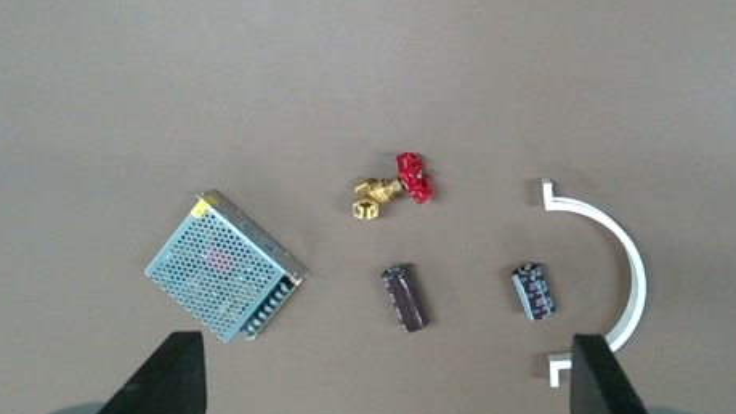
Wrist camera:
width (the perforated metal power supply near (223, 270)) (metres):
0.12
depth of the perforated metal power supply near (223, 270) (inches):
24
